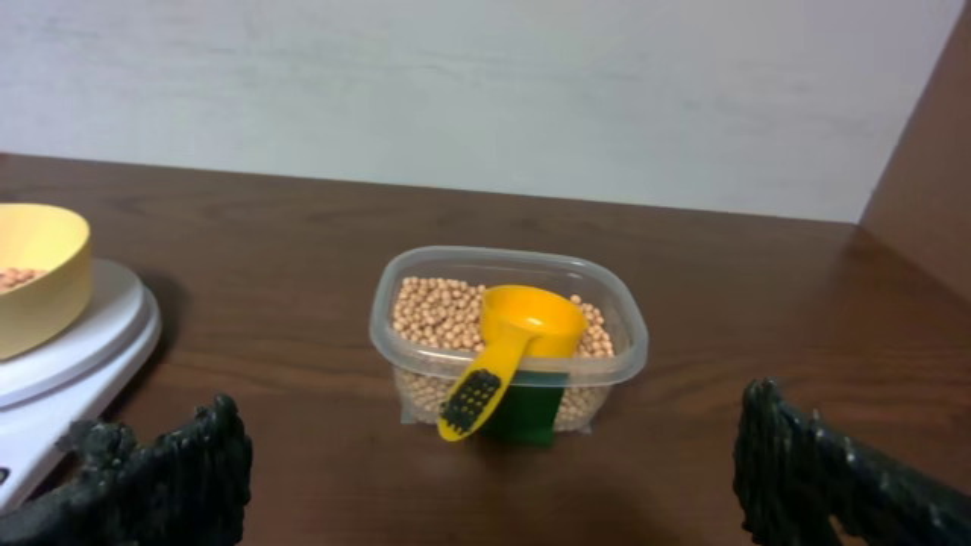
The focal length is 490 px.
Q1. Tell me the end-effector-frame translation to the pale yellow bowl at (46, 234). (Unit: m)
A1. left 0.281 m, down 0.038 m, forward 0.221 m

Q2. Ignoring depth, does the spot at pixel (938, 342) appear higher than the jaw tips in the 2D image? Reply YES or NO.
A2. YES

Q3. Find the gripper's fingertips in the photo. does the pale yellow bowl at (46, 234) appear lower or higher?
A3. higher

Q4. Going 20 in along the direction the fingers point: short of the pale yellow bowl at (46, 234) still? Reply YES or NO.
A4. NO

